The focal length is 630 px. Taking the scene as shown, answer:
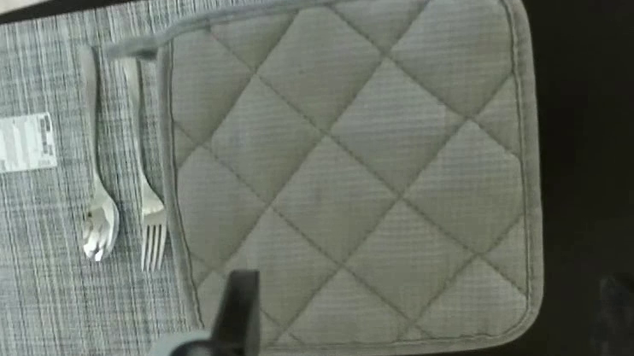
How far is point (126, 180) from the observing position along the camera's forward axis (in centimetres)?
50.8

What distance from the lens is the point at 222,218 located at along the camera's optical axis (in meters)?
0.361

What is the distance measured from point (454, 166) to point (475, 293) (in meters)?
0.071

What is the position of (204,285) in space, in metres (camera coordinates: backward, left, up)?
(-0.368, 0.067, -0.064)

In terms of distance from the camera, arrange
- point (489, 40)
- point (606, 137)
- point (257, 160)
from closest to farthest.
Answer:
point (489, 40), point (257, 160), point (606, 137)

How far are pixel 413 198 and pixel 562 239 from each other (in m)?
0.150

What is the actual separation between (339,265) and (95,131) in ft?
0.864

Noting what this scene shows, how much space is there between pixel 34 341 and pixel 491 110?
44.3cm

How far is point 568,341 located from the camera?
0.431m

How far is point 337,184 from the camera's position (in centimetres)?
34.4

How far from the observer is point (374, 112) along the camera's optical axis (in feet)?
1.103

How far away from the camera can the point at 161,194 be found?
502mm

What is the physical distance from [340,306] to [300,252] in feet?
0.127

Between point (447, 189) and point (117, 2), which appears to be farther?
point (117, 2)

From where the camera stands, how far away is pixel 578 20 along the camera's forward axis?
0.415 metres

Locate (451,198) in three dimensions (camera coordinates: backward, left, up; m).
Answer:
(-0.333, -0.071, -0.011)

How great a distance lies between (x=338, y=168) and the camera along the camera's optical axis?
1.125ft

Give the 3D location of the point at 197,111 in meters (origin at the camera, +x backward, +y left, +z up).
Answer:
(-0.363, 0.068, 0.038)

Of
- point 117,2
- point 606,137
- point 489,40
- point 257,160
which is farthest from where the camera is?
point 117,2

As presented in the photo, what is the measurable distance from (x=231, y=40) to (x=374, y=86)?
0.086 metres

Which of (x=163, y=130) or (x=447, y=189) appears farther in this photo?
(x=163, y=130)

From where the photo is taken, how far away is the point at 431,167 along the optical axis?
0.332 meters

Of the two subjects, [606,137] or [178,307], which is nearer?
[606,137]
